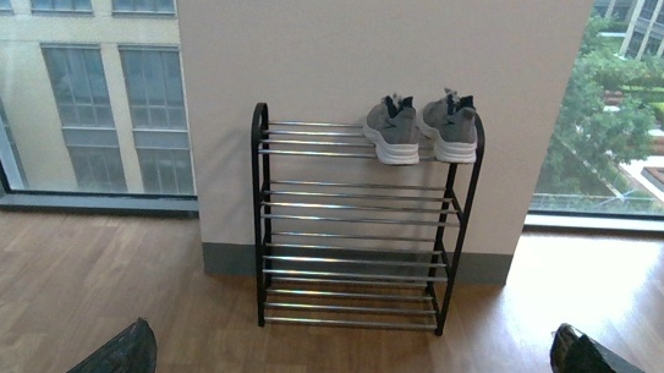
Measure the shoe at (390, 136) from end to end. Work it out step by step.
Physical span ≈ 14.1 cm
Edges: (388, 96), (392, 164)
Apparent span = √((392 - 388)² + (164 - 96)²) = 68 px
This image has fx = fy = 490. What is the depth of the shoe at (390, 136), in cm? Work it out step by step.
Distance from the camera = focal length · physical span / apparent span = 490 · 14.1 / 68 = 101.6 cm
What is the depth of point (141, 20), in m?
1.508
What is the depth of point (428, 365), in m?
1.076
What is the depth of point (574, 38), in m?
1.039
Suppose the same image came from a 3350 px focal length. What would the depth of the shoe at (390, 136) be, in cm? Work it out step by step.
Distance from the camera = focal length · physical span / apparent span = 3350 · 14.1 / 68 = 694.6 cm
